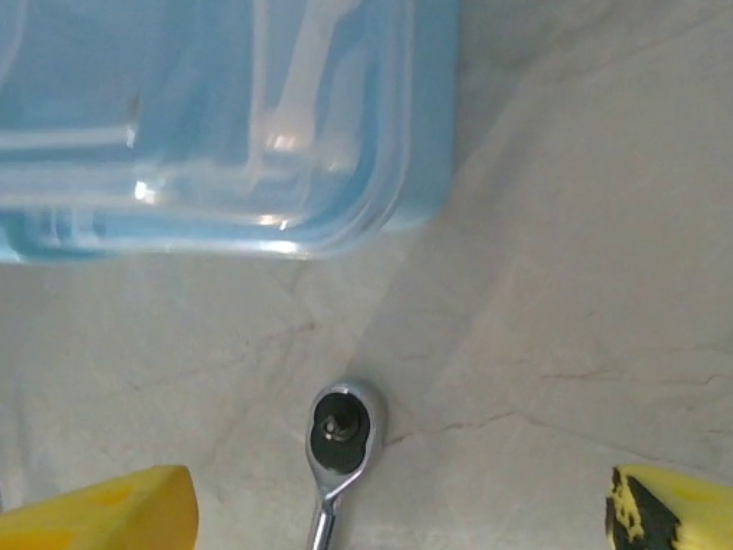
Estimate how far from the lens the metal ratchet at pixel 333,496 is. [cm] It's roughly 21.0 cm from the lens.
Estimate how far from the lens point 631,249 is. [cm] It's roughly 17.3 cm from the lens.
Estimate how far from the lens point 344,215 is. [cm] It's roughly 12.9 cm from the lens.
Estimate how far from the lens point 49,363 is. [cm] It's roughly 28.0 cm from the lens.
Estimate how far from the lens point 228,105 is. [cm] It's roughly 12.6 cm from the lens.
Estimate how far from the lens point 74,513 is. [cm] It's roughly 7.4 cm from the lens.
